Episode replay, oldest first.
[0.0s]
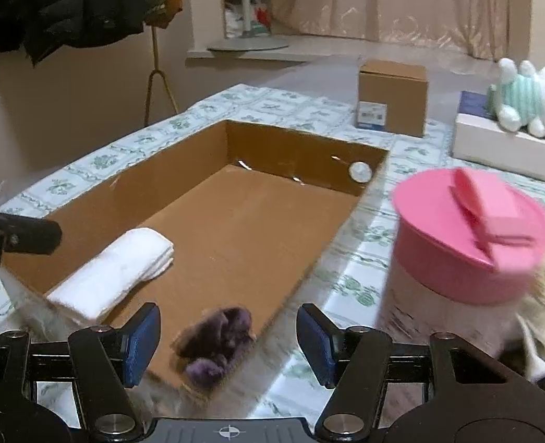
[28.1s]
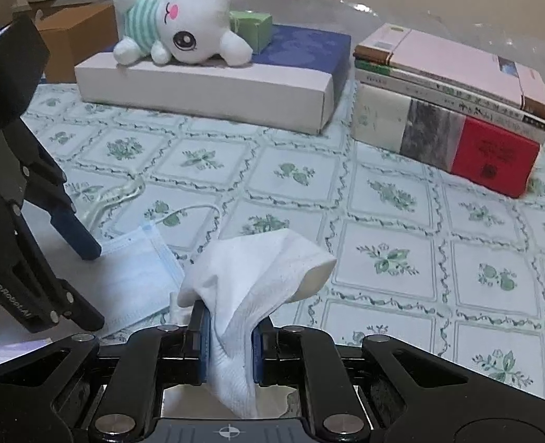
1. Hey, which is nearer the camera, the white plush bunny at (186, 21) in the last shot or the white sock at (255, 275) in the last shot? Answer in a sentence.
In the comparison between the white plush bunny at (186, 21) in the last shot and the white sock at (255, 275) in the last shot, the closer to the camera is the white sock.
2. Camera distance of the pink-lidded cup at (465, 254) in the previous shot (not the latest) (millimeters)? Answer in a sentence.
The distance between the lens and the pink-lidded cup at (465, 254) in the previous shot (not the latest) is 148 mm.
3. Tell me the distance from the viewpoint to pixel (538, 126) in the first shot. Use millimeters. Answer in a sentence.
Judging by eye, pixel (538, 126) in the first shot is 487 mm from the camera.
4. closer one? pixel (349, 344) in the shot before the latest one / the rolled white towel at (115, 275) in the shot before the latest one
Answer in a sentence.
Of pixel (349, 344) in the shot before the latest one and the rolled white towel at (115, 275) in the shot before the latest one, the shallower in depth is pixel (349, 344) in the shot before the latest one.
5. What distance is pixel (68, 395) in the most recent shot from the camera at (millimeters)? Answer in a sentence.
Pixel (68, 395) in the most recent shot lies at roughly 62 mm from the camera.
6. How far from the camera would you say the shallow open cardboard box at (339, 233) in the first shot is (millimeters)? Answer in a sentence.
The estimated depth of the shallow open cardboard box at (339, 233) in the first shot from the camera is 281 mm.
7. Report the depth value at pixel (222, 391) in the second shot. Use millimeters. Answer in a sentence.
The distance between the lens and pixel (222, 391) in the second shot is 102 mm.
